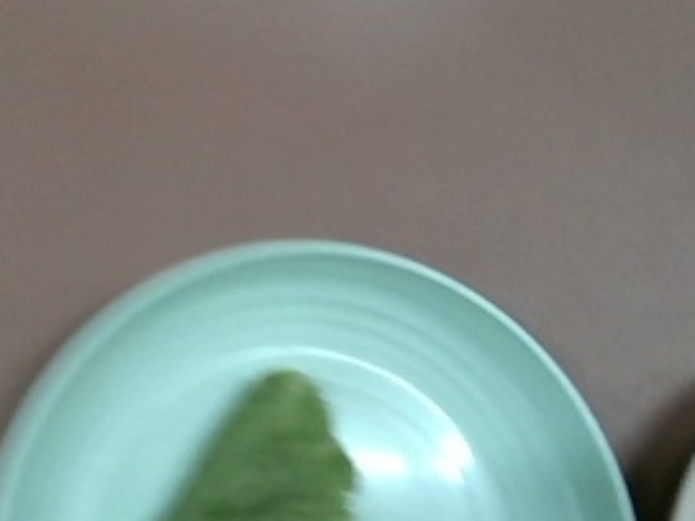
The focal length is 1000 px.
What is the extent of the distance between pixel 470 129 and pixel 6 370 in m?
0.188

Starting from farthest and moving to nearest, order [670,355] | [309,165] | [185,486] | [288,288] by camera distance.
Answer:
[670,355], [309,165], [288,288], [185,486]

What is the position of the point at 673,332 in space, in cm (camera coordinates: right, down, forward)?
(11.6, 2.6, 38.1)

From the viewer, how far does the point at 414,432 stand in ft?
1.079

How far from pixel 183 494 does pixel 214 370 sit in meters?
0.040

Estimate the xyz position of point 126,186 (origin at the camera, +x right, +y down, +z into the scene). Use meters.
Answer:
(-0.075, -0.025, 0.331)

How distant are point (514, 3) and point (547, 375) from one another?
5.94 inches

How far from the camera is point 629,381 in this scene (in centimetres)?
37.1

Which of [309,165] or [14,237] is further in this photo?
[309,165]

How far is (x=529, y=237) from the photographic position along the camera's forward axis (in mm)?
373

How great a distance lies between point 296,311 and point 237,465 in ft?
0.175

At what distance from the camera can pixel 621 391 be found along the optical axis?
0.369 metres

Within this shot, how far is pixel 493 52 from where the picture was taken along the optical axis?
0.388 metres

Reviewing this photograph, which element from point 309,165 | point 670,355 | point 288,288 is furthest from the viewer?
point 670,355

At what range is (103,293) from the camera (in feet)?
1.048

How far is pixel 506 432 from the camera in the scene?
333mm

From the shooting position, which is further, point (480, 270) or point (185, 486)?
point (480, 270)

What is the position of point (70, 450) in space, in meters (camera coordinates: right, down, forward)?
(-0.083, 0.057, 0.292)

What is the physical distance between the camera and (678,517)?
1.107 feet

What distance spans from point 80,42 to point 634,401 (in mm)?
232

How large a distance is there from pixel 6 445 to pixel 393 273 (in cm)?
13.5

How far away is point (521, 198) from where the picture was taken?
1.234 ft
